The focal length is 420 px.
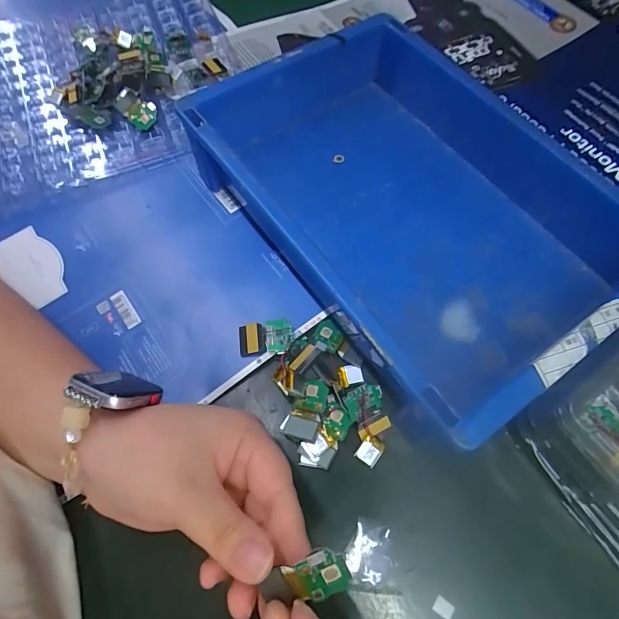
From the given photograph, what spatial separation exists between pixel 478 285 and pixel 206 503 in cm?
23.1

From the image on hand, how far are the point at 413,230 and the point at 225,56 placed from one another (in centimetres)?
26.8

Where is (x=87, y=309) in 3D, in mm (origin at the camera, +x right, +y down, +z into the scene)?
(-166, 0, 311)

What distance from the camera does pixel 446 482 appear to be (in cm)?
25.9

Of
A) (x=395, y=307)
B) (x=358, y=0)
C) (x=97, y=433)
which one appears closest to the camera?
(x=97, y=433)

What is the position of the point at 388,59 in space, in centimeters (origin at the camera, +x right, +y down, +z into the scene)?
(6.9, -22.1, 36.6)

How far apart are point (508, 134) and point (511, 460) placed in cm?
23.5

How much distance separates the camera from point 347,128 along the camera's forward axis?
14.84 inches

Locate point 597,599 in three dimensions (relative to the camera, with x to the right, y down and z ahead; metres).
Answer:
(0.160, 0.162, 0.231)

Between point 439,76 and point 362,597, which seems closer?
point 362,597

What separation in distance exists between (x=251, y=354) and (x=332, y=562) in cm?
14.7

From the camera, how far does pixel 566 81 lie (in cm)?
42.8

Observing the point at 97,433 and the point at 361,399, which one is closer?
the point at 97,433

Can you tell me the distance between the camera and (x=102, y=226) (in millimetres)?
345

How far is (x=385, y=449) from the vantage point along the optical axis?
0.868 ft

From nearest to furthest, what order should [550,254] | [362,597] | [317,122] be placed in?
[362,597] < [550,254] < [317,122]

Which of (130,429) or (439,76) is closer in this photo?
(130,429)

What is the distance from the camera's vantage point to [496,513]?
0.252 meters

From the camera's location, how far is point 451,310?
290 millimetres

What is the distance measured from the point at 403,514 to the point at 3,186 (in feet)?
1.325

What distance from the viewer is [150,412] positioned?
214 millimetres

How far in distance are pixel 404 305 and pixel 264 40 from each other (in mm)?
350

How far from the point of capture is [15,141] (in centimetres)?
37.7
